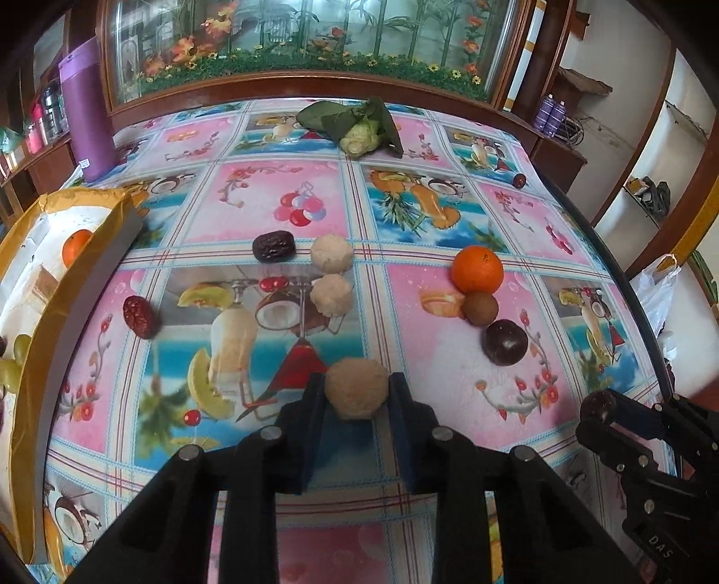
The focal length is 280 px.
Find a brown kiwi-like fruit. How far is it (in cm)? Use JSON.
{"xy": [480, 308], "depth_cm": 15.0}
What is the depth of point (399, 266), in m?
0.181
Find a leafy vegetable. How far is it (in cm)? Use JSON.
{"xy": [360, 126], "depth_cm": 24.5}
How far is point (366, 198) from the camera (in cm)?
22.3
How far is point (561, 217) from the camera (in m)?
0.291
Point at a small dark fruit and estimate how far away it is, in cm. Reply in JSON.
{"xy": [519, 180], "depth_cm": 29.7}
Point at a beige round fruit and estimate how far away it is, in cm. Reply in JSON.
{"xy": [356, 389], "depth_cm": 11.2}
